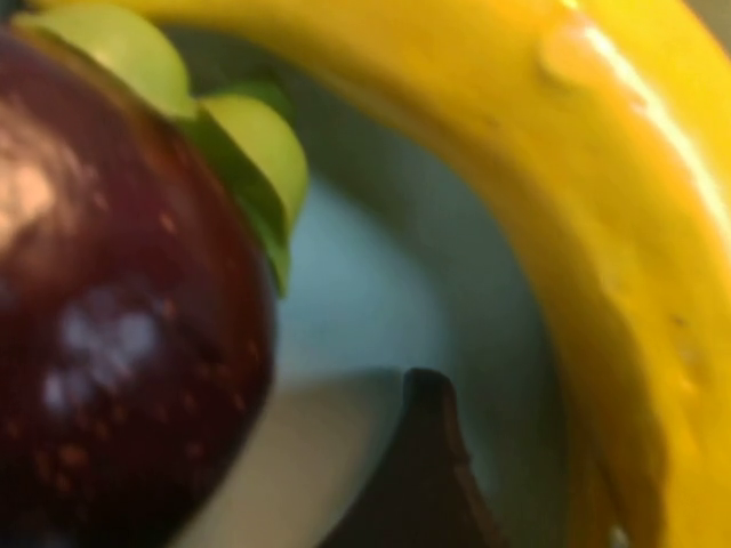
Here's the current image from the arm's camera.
Along the viewing direction, how far away is the spot at pixel (414,283), in centimeters? 11.5 centimetres
What's the distance from my viewpoint to the spot at pixel (434,389), in centimeters? 10.8 centimetres
Depth to the spot at pixel (380,335), please. (in centimeters) 11.6 centimetres
From the camera's viewpoint, is the spot at pixel (370,295) closer in than the spot at pixel (497,33)? (Y/N) N
At what distance from the camera does the spot at pixel (385,281) appear, in centimeters? 11.4 centimetres
Find the depth of the spot at pixel (378,315). (in centimeters) 11.6 centimetres
